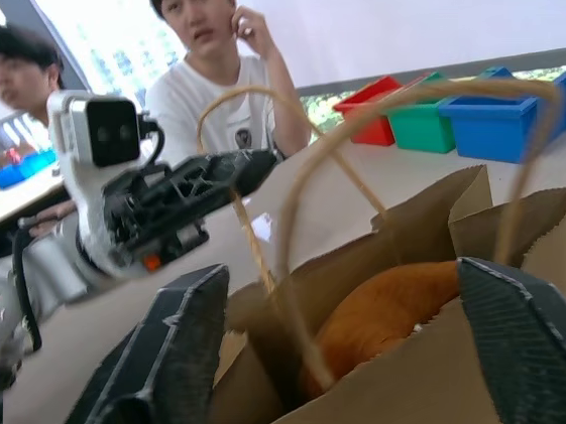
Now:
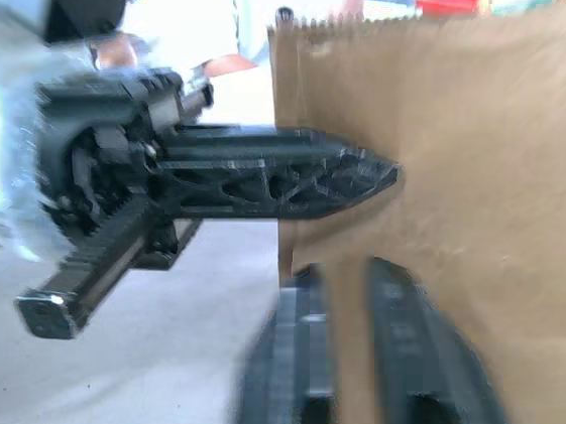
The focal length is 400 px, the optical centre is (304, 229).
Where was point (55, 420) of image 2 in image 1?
out of view
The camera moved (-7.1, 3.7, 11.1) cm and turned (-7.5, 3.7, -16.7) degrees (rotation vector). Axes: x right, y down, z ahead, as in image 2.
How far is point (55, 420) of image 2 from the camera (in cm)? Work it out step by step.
Same point in image 1: out of view, so can't triangulate
Depth by eye ≈ 17.1 cm
